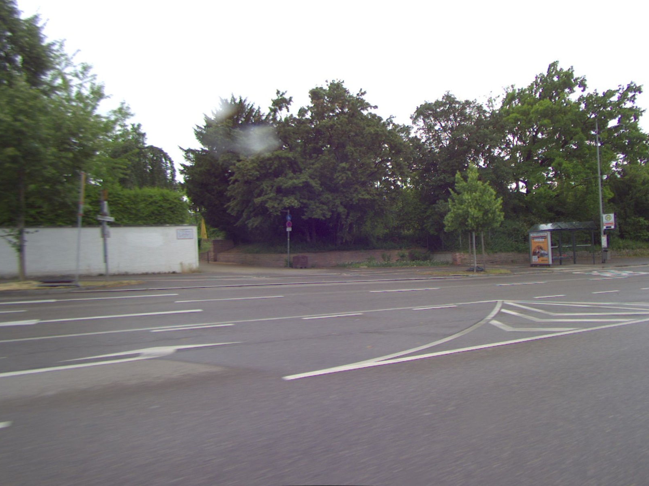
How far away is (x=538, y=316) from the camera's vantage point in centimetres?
811

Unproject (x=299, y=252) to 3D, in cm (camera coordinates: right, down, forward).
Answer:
(-169, 58, 2639)

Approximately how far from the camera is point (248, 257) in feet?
99.6

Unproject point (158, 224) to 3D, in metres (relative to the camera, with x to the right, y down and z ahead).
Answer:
(-8.12, -0.86, 19.67)

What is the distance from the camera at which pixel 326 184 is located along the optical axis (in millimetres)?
28660

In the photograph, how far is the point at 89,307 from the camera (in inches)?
341

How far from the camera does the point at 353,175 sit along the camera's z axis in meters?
28.8

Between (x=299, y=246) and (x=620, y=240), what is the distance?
1248 inches

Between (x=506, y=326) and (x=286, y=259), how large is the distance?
2101 cm

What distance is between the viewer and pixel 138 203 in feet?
63.5

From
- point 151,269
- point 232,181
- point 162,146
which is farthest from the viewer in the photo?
point 232,181

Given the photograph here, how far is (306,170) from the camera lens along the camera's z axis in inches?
1058

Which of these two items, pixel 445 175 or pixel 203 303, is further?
pixel 445 175

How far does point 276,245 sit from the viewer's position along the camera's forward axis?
94.6 ft

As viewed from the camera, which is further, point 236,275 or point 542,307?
point 236,275

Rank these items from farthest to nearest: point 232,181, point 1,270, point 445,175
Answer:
point 232,181, point 445,175, point 1,270

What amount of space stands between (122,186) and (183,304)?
12.5 m

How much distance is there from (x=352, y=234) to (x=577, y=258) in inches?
657

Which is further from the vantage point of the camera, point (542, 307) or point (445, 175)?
point (445, 175)

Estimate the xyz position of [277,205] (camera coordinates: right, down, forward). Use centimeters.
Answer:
(-305, -238, 2605)

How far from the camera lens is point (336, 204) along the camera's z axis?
88.4ft

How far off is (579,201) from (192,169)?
32.3 m

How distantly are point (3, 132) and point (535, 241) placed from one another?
27.2m
